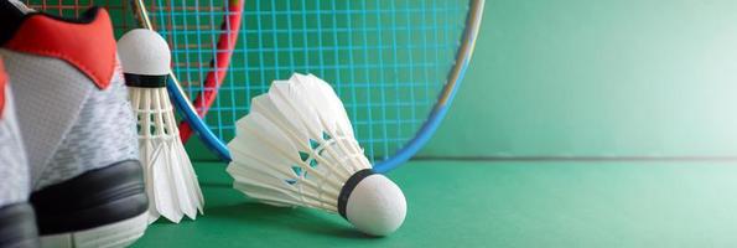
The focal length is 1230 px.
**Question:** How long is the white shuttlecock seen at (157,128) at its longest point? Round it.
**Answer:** Roughly 8 cm.

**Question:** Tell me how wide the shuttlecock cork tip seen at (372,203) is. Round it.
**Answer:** Roughly 3 cm.

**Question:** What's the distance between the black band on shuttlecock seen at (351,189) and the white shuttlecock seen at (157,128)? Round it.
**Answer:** Roughly 9 cm.

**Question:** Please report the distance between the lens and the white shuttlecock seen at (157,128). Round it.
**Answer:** Roughly 52 cm.

